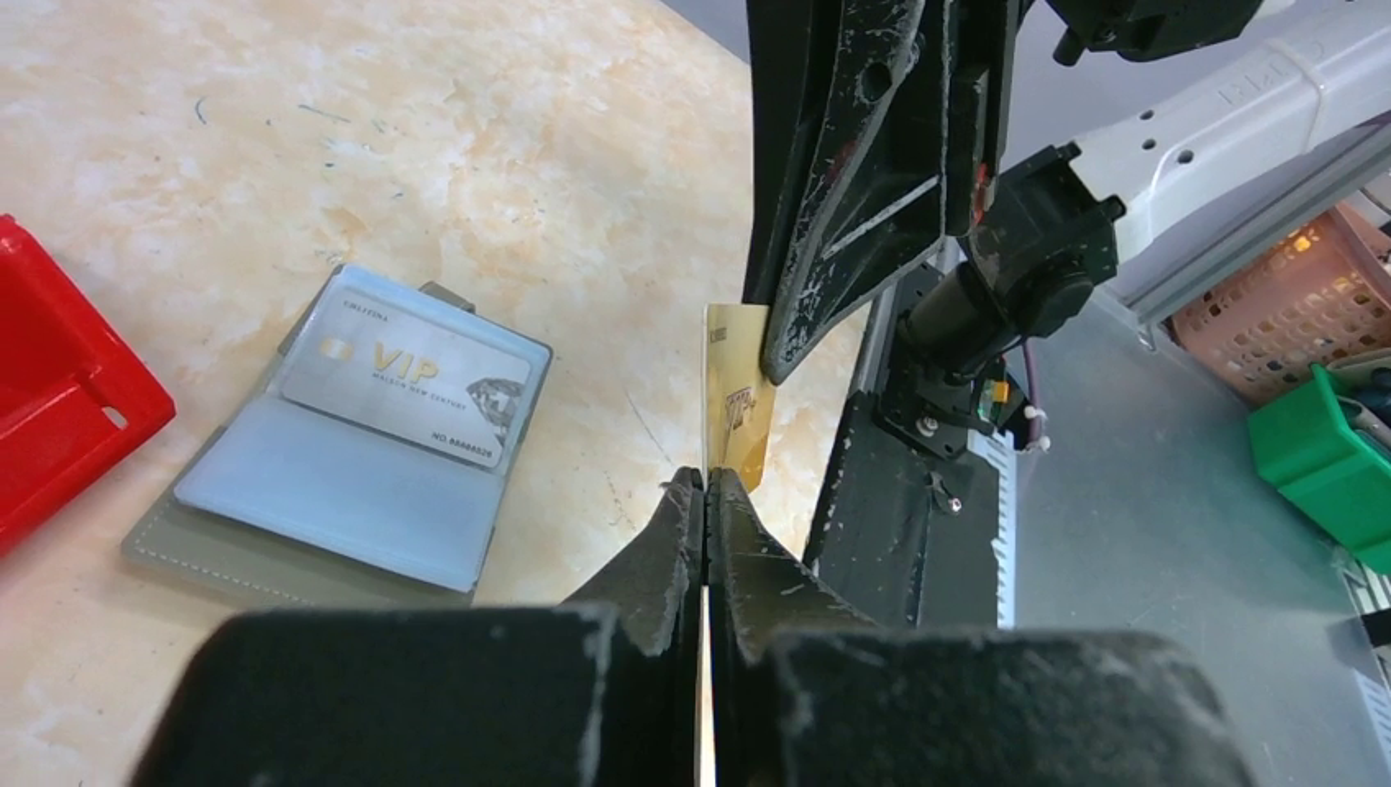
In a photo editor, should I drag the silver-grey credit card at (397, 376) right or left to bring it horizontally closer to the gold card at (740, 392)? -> Right.
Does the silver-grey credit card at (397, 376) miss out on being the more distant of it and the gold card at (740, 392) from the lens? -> No.
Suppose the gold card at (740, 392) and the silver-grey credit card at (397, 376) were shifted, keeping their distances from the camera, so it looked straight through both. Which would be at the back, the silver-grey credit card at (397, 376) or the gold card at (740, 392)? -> The silver-grey credit card.
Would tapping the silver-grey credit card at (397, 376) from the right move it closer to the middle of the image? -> No.
